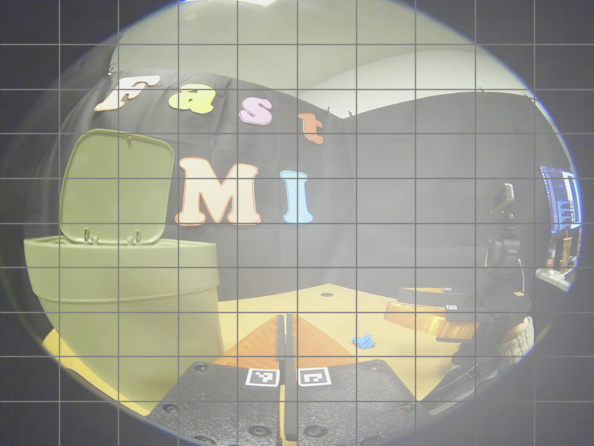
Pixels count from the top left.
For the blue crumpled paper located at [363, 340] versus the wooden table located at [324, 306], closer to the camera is the blue crumpled paper.
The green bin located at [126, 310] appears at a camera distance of 8.9 cm.
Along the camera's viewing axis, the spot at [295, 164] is 95.5 cm out.
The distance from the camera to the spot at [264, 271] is 79.6 cm.
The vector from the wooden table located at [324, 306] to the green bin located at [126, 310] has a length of 65.0 cm.
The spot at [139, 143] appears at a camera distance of 21.8 cm.
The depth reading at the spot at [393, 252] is 94.6 cm.
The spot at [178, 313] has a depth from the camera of 12.4 cm.
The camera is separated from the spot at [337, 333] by 42.2 cm.
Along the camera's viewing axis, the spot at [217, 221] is 69.3 cm out.
